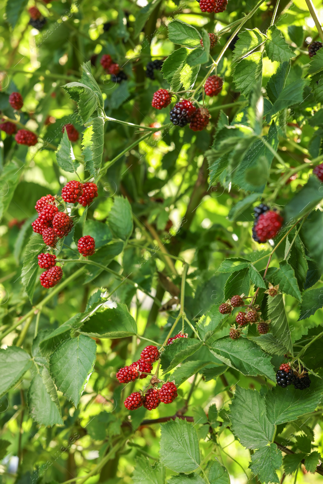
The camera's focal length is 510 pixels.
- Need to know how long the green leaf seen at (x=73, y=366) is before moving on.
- About 6 cm, I think.
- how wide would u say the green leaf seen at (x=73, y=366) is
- Around 4 cm, I'd say.
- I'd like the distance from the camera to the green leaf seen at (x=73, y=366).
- The camera is 48 cm from the green leaf seen at (x=73, y=366).
